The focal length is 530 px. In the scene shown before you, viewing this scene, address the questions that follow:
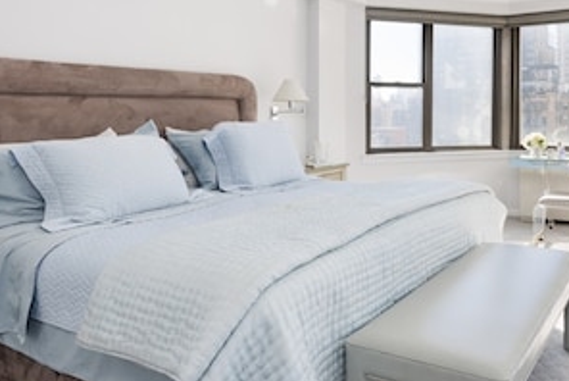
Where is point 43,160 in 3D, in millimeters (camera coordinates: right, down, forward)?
(-1054, -164, 2768)

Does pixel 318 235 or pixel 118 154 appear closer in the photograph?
pixel 318 235

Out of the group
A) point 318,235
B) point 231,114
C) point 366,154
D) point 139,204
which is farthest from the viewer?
point 366,154

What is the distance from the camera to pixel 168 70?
3.87 m

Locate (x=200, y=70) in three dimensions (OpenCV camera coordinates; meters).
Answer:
(-0.59, -0.92, 4.15)

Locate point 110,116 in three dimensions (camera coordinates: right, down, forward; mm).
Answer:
(-1014, -481, 3566)

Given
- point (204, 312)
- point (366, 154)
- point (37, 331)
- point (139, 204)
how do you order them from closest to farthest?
point (204, 312)
point (37, 331)
point (139, 204)
point (366, 154)

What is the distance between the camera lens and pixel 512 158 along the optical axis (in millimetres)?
5060

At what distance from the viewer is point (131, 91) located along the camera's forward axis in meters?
3.63

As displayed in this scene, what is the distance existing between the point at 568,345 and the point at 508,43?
3.96m

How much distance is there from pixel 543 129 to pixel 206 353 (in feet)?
16.3

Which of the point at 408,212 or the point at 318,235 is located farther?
the point at 408,212

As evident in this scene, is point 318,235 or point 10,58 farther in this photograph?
point 10,58

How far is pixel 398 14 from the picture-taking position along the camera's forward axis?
530 cm

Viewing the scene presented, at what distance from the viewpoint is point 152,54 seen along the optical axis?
3840 millimetres

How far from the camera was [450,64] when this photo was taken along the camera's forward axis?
220 inches

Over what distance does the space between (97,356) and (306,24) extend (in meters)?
3.65

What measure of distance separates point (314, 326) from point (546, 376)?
4.31 ft

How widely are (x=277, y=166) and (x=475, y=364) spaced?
7.48 feet

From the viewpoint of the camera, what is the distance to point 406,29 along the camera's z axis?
5.47 meters

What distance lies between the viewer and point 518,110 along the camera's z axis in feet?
18.2

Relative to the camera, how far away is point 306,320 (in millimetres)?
1698

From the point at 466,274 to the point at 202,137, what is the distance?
2053 millimetres
